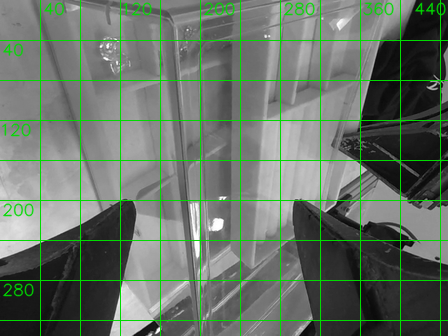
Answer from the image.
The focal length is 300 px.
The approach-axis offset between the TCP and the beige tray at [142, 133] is 7 centimetres.
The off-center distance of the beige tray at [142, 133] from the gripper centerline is 5 centimetres left.
